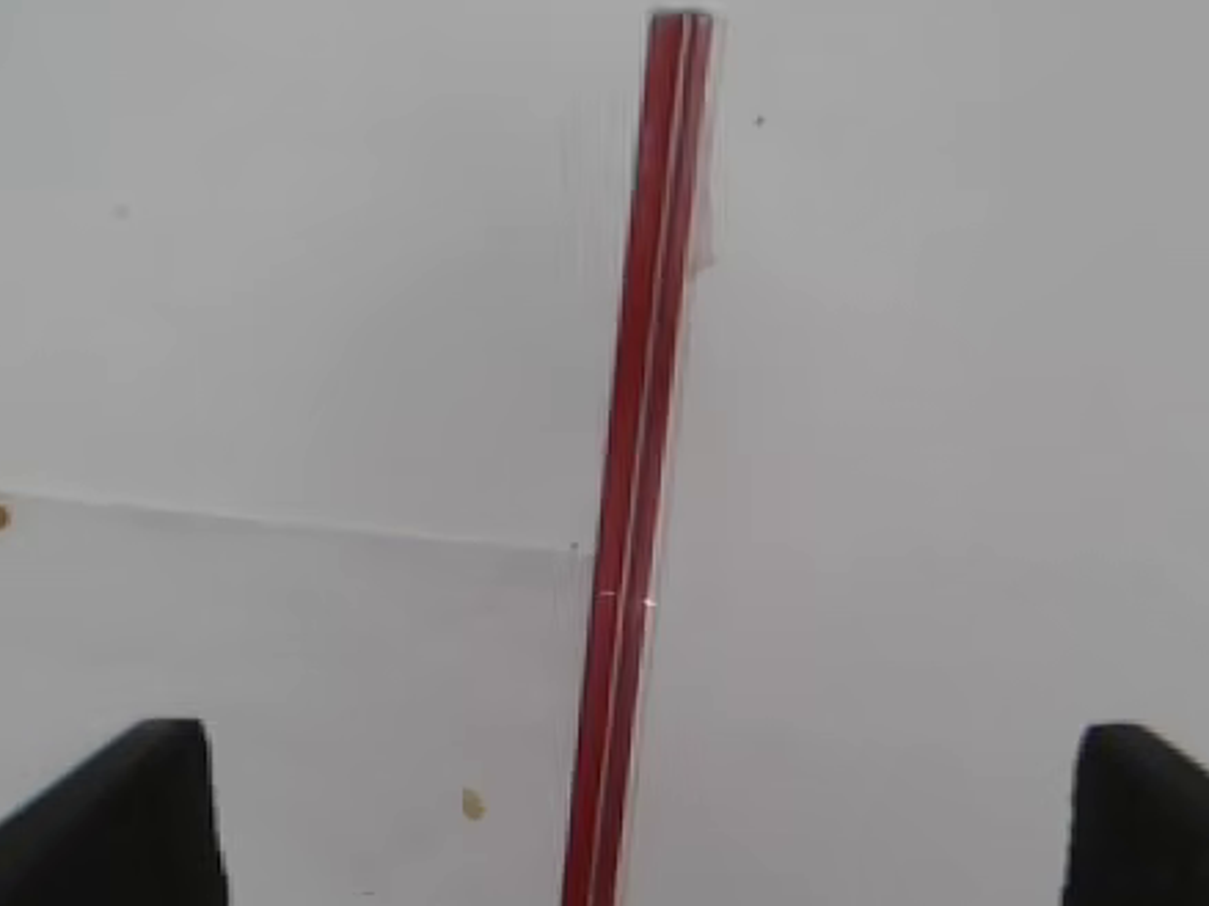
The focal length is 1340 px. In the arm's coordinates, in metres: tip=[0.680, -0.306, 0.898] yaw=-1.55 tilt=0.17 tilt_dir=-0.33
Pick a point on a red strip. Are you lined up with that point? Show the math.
Red strip: pixel (678, 59)
Where the gripper would land: (599, 486)
Gap right in the picture ≈ 0.014 m
Gap up in the picture ≈ 0.074 m
Picture right, in the arm's axes = (cos(yaw), sin(yaw)) = (cos(-1.55), sin(-1.55)) = (0.021, -1.000)
Picture up, in the arm's axes = (-sin(yaw), cos(yaw)) = (1.000, 0.021)
Move = gap right · picture right + gap up · picture up = 0.014 · (0.021, -1.000) + 0.074 · (1.000, 0.021) = (0.074, -0.012) m
Goal = tip + move = (0.680, -0.306) + (0.074, -0.012) = (0.754, -0.318) m
Length of the move = √(0.074² + (-0.012)²) = 0.075 m
Lined up (within 0.02 m)? 0.075 ≥ 0.02, so no
